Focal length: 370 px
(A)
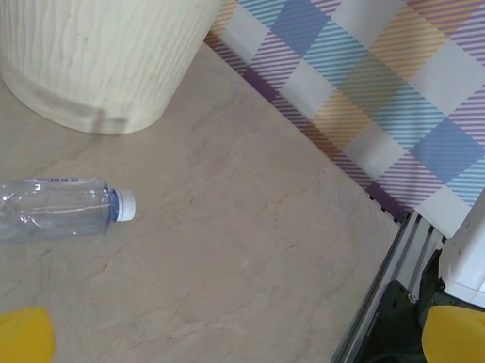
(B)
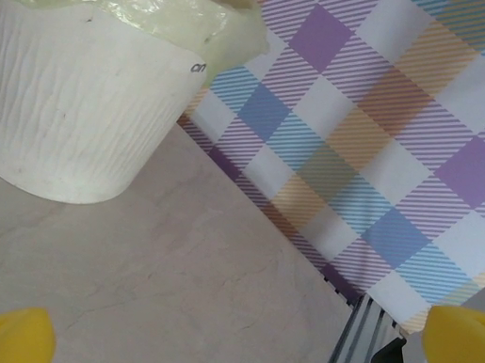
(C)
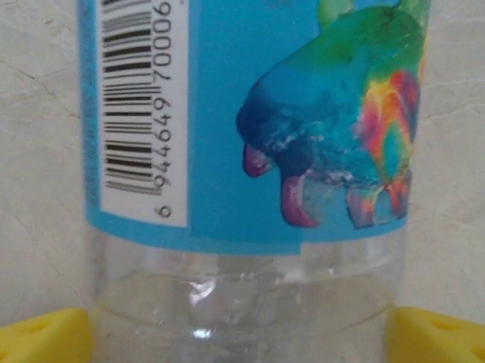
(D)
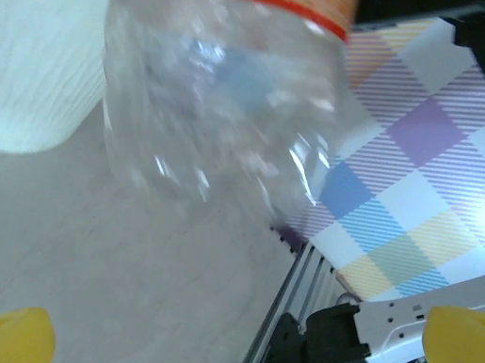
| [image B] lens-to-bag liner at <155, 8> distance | 0.298 m |
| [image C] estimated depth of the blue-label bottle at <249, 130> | 0.051 m |
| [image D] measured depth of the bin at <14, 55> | 0.299 m |
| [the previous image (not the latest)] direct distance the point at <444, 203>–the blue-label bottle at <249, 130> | 0.099 m |
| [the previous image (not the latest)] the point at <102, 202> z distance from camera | 0.062 m |
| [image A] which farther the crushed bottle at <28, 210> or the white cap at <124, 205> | the white cap |
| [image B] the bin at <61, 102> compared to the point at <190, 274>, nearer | the bin at <61, 102> |
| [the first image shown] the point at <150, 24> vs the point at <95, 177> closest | the point at <150, 24> |
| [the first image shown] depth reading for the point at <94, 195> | 0.346 m |
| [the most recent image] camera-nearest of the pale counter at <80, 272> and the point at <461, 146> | the pale counter at <80, 272> |
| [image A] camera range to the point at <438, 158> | 0.652 m |
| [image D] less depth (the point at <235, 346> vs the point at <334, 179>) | the point at <235, 346> |
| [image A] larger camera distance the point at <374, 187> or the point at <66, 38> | the point at <374, 187> |
